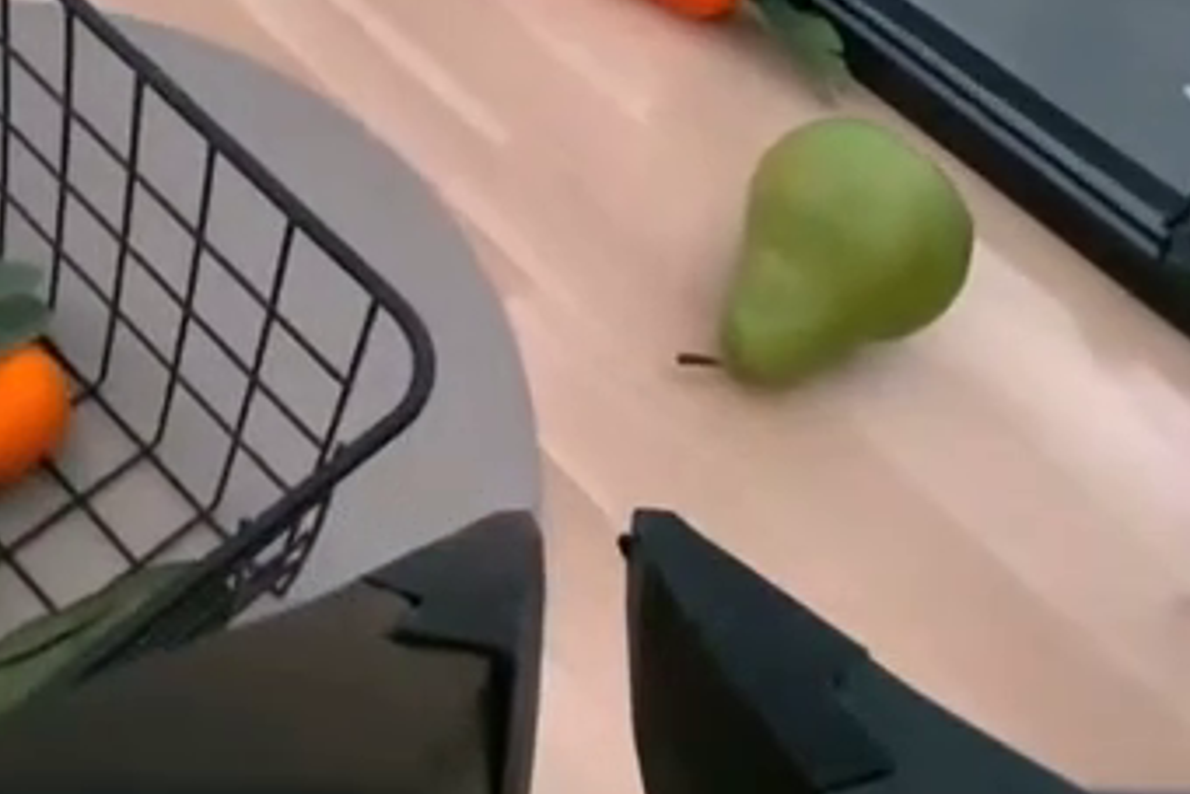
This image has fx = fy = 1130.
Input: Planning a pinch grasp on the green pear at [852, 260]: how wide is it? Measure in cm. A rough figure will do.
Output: About 8 centimeters.
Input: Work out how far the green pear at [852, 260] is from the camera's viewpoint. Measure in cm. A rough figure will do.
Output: Looks like 39 centimeters.
